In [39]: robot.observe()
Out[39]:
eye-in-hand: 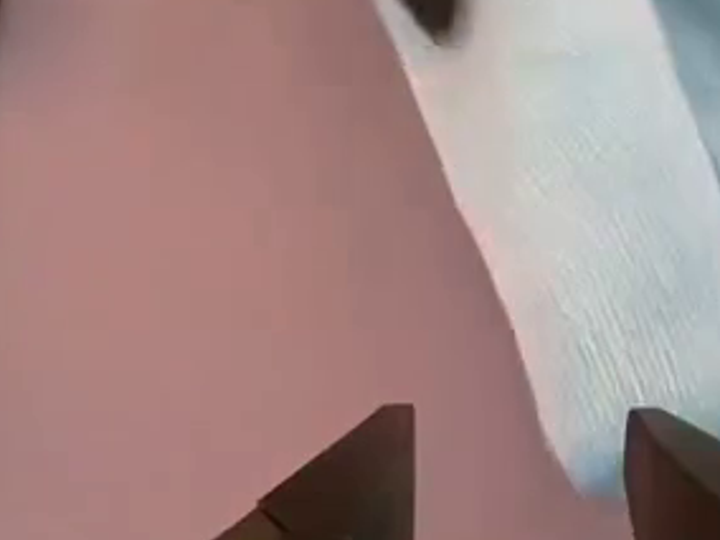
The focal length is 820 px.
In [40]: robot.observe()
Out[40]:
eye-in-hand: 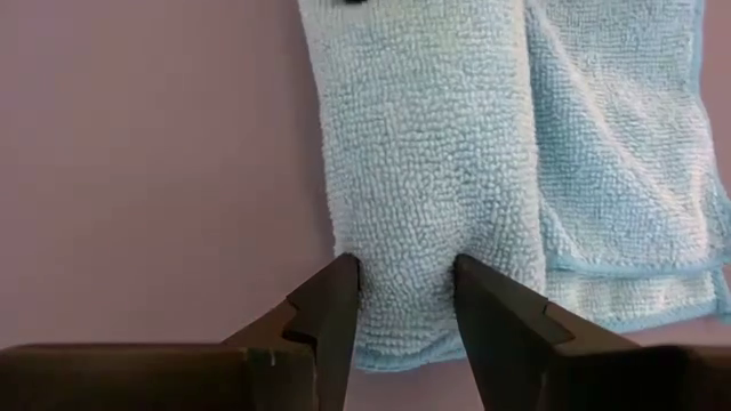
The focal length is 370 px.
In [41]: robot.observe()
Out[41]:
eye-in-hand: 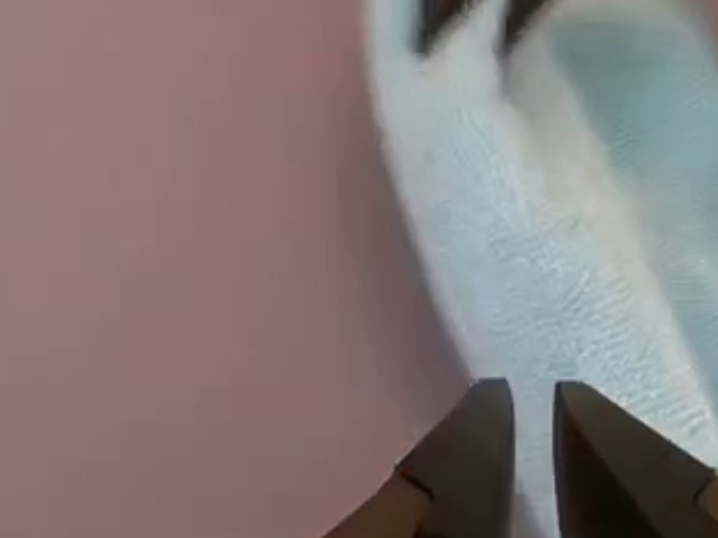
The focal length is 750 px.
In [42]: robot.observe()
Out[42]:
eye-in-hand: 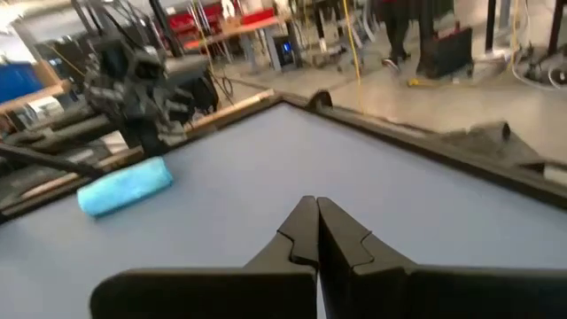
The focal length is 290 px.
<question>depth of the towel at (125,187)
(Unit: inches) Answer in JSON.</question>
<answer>{"estimate_in": 20.1}</answer>
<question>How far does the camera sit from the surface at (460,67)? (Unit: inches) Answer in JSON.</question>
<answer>{"estimate_in": 108.7}</answer>
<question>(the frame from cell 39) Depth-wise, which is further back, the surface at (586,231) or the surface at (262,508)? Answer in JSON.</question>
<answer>{"estimate": "surface at (586,231)"}</answer>
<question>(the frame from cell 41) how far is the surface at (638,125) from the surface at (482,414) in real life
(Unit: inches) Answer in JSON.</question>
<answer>{"estimate_in": 6.5}</answer>
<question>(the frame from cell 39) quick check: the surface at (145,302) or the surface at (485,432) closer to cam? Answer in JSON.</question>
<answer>{"estimate": "surface at (485,432)"}</answer>
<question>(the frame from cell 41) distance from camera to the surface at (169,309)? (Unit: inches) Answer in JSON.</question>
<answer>{"estimate_in": 8.7}</answer>
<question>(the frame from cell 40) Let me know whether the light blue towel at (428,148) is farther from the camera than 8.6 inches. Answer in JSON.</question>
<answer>{"estimate": false}</answer>
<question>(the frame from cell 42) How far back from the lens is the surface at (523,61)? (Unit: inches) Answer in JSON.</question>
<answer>{"estimate_in": 97.7}</answer>
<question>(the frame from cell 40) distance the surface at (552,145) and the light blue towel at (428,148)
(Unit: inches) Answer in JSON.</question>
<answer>{"estimate_in": 2.4}</answer>
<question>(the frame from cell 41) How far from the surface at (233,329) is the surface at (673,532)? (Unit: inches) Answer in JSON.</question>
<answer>{"estimate_in": 6.7}</answer>
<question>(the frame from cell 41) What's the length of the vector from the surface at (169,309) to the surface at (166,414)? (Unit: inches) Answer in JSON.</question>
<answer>{"estimate_in": 1.2}</answer>
